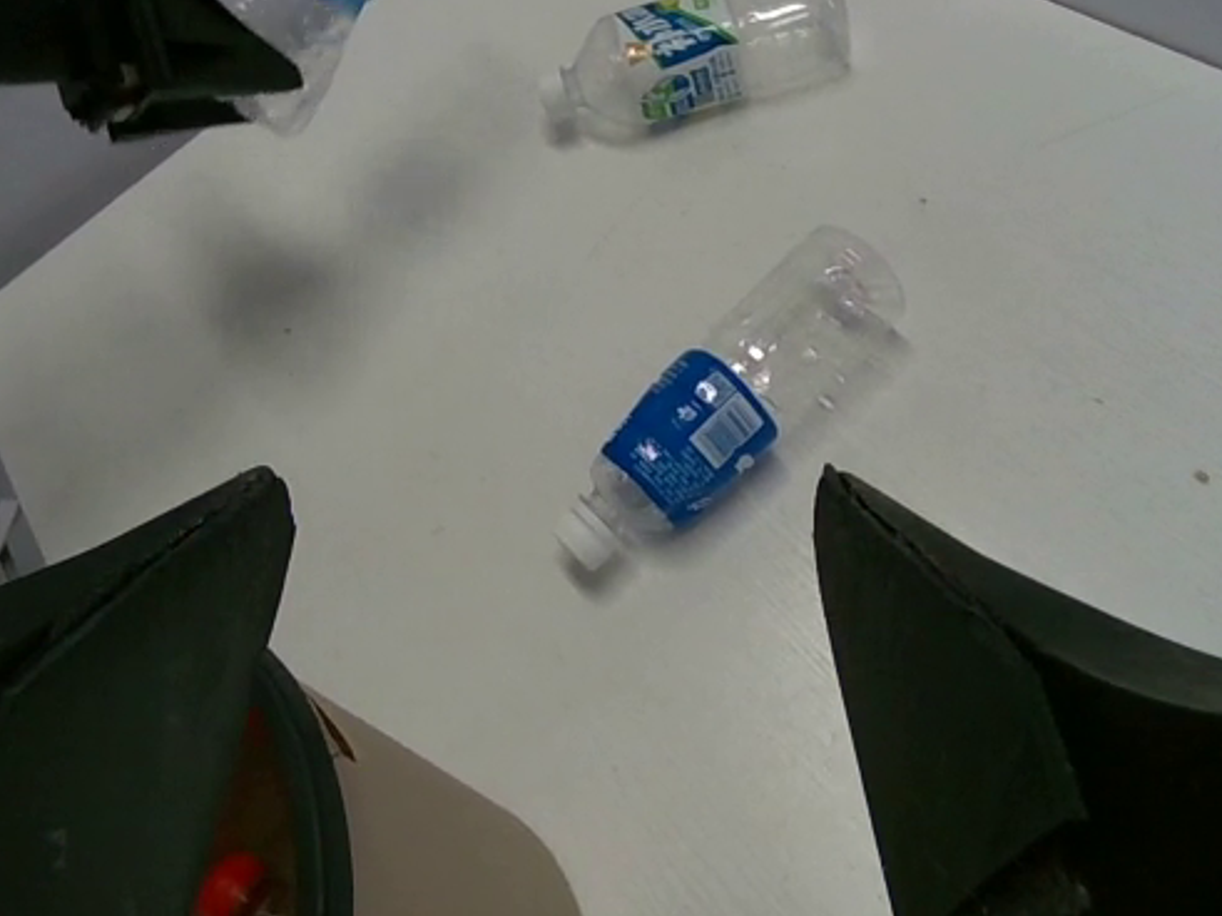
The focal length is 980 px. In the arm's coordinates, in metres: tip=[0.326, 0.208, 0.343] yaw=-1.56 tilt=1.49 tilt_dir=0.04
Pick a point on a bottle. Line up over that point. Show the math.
Bottle: at (777, 362)
Spot straight below the gripper: (791, 845)
Gap right in the image ~ 0.018 m
Gap up in the image ~ 0.239 m
Image right, in the arm's axes = (cos(yaw), sin(yaw)) = (cos(-1.56), sin(-1.56)) = (0.011, -1.000)
Image up, in the arm's axes = (-sin(yaw), cos(yaw)) = (1.000, 0.011)
Move = gap right * image right + gap up * image up = 0.018 * (0.011, -1.000) + 0.239 * (1.000, 0.011) = (0.239, -0.015) m
Target = tip + move = (0.326, 0.208) + (0.239, -0.015) = (0.565, 0.193) m
Distance to move = sqrt(0.239**2 + (-0.015)**2) = 0.239 m
Lined up before moving (within 0.02 m)? 0.239 >= 0.02, so no
